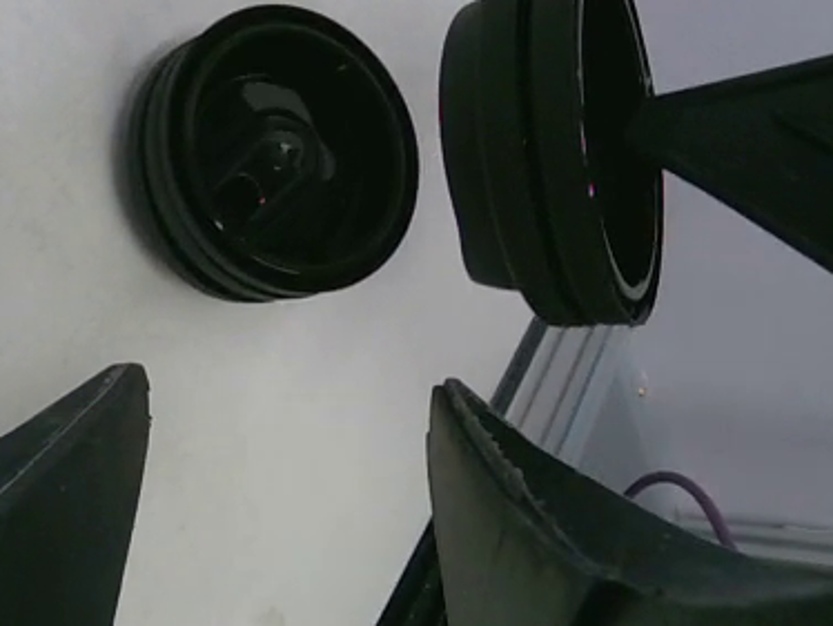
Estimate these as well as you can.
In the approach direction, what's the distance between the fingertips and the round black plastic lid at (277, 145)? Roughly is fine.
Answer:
roughly 13 centimeters
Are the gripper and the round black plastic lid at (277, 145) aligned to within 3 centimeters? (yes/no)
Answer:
no
